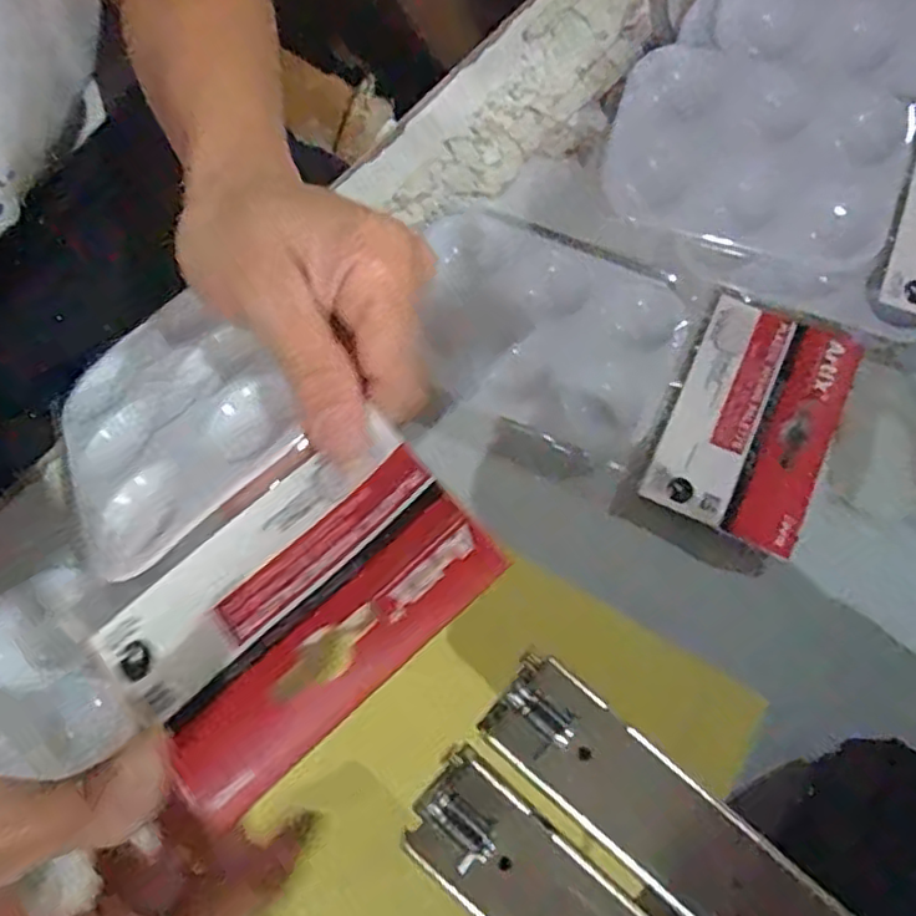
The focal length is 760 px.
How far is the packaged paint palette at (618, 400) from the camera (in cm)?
32.8
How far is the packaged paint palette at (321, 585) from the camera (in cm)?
23.3
